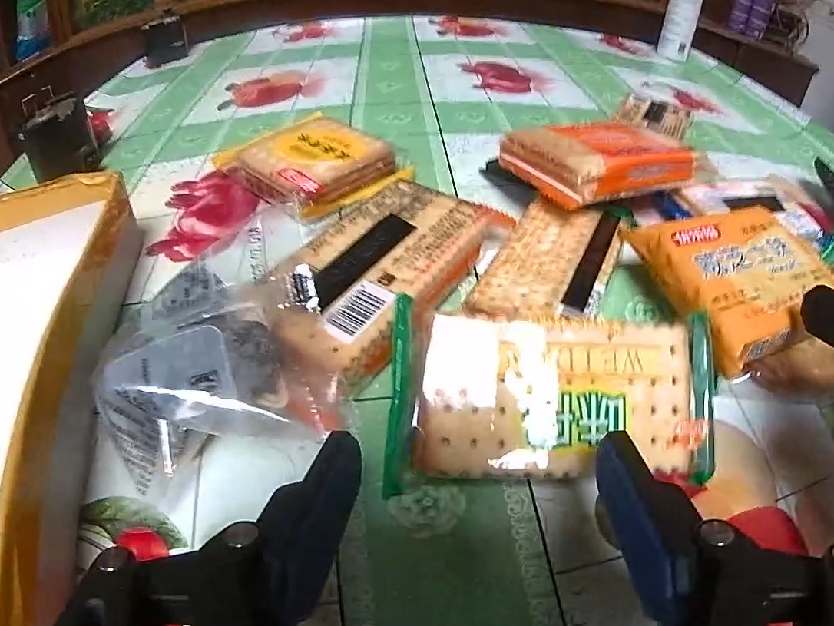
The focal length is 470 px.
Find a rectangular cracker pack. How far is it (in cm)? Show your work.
Position in the image: (557, 261)
Endpoints: (497, 254), (609, 277)
Size in the image = √((609 − 497)² + (277 − 254)²) = 114 px
True size ≈ 4.6 cm
Depth = focal length × true size ÷ size in the image = 470 × 4.6 ÷ 114 = 19.0 cm
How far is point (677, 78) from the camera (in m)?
0.479
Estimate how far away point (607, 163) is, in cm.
19.7
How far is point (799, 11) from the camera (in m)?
1.131
